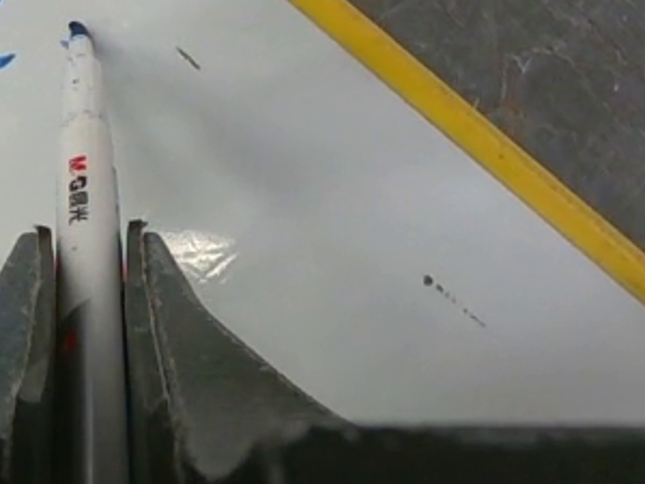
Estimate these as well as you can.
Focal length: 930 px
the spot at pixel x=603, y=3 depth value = 40 cm
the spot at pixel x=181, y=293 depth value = 11 cm
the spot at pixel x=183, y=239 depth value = 19 cm
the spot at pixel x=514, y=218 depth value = 18 cm
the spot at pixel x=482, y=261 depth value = 18 cm
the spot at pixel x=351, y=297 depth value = 19 cm
